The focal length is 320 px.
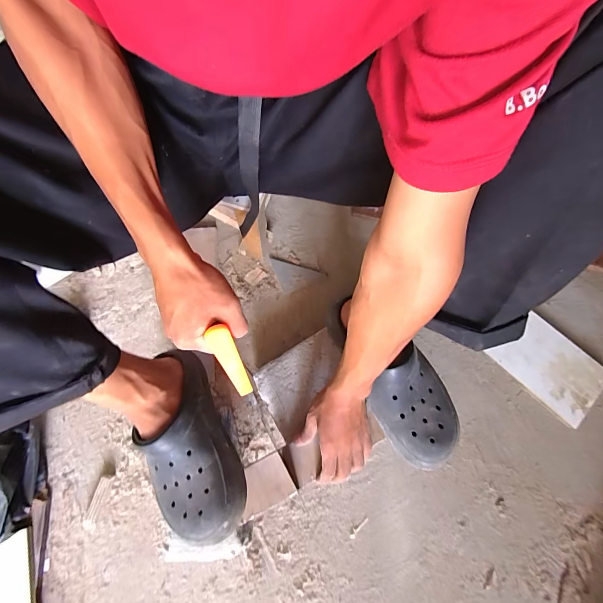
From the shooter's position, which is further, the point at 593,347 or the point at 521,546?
the point at 593,347

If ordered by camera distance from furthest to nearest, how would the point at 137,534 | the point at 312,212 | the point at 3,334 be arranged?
the point at 312,212, the point at 137,534, the point at 3,334

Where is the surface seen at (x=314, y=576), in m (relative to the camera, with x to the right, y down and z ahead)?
(0.019, 0.435, 0.554)

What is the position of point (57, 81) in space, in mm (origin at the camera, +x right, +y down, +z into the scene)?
(-193, -174, 231)

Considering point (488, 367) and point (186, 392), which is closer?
point (186, 392)

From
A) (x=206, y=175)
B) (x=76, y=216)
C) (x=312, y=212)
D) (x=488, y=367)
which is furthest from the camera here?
(x=312, y=212)

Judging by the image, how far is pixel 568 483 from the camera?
1.983 ft

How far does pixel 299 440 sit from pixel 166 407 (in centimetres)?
20.2

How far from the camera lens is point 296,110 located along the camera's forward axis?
31.2cm

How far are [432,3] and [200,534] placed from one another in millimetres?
547

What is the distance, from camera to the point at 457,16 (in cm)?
14.6

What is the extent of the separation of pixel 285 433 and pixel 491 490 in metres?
0.375

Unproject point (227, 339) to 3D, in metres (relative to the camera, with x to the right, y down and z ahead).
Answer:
(-0.072, 0.034, 0.307)

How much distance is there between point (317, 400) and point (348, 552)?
11.22 inches

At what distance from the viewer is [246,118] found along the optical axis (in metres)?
0.324

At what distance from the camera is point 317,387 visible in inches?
21.97

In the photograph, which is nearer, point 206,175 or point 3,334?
point 3,334

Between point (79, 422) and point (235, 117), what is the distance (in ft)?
1.964

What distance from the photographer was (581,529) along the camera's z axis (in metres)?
0.588

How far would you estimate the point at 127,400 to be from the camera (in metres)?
0.407

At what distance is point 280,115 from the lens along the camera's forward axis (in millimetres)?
323

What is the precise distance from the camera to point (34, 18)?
21.7cm

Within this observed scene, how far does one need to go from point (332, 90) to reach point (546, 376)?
656 millimetres
